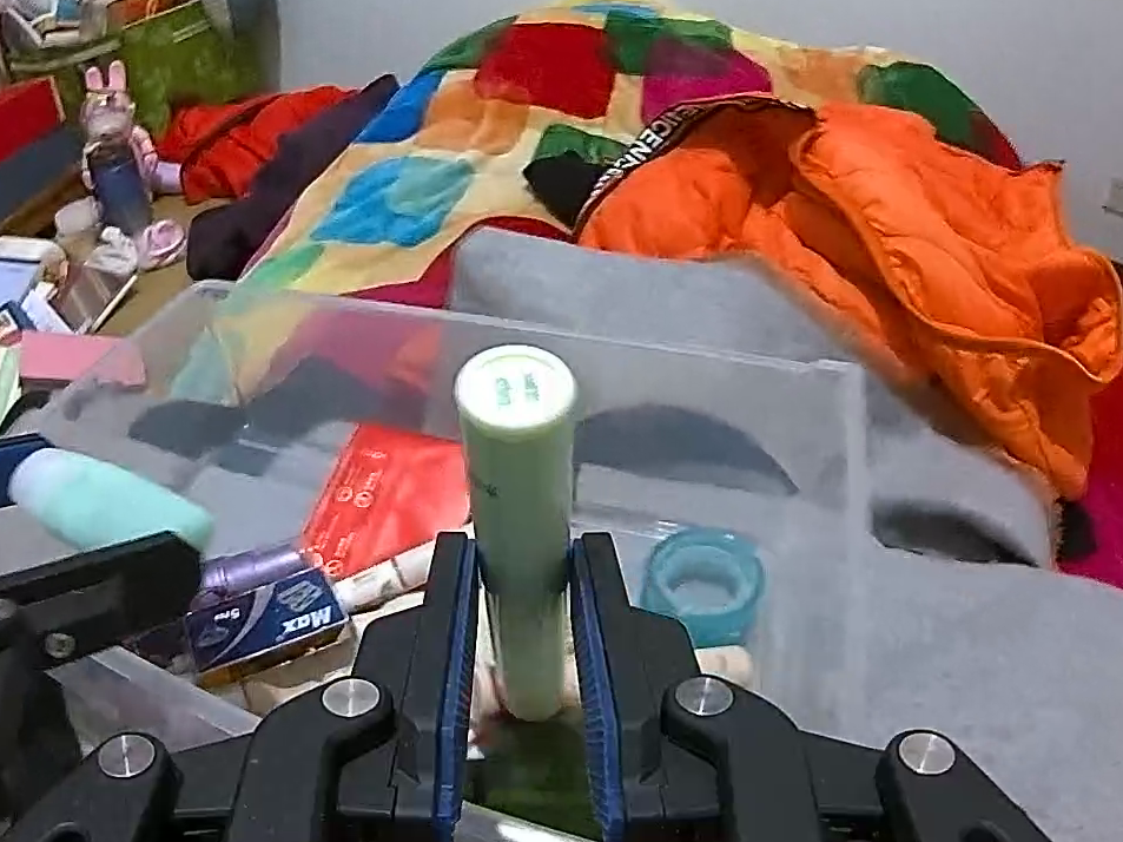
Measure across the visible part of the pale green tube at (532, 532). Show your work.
Physical size ≈ 1.4 cm
Edges: (475, 532), (570, 532)
Size in pixels = 570 − 475 = 95 px
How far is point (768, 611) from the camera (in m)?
0.212
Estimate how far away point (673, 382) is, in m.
0.233
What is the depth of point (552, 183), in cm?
63.5
